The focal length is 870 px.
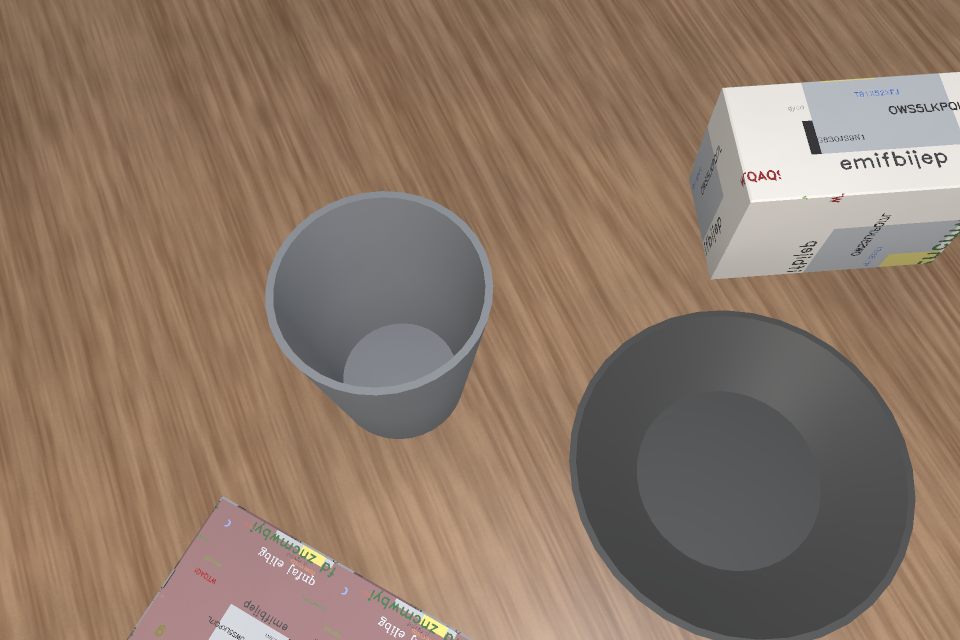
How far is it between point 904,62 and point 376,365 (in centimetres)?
34.9

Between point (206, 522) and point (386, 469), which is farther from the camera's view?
point (386, 469)

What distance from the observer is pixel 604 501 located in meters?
0.380

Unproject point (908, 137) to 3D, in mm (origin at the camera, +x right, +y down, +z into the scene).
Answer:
(192, -82, 389)

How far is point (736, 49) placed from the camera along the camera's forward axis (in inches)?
19.91

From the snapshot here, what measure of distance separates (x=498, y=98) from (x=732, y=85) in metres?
0.133

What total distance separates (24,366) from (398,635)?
24.4cm

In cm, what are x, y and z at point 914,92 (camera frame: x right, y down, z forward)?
(19.9, -10.4, 40.0)

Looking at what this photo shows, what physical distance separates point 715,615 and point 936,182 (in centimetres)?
20.9

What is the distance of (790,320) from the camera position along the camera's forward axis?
1.424 feet

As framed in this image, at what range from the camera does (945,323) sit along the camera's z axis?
1.421 ft

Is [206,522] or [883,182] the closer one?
[206,522]

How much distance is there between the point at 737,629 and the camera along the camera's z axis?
1.157ft

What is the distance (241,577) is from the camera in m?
0.312

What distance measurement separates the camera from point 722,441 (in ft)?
1.326

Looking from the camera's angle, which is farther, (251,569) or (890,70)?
(890,70)

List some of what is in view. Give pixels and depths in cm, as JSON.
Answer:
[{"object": "plate", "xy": [742, 478], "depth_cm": 39.7}, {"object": "cup", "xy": [382, 308], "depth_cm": 41.6}]

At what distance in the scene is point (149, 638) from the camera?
0.996ft
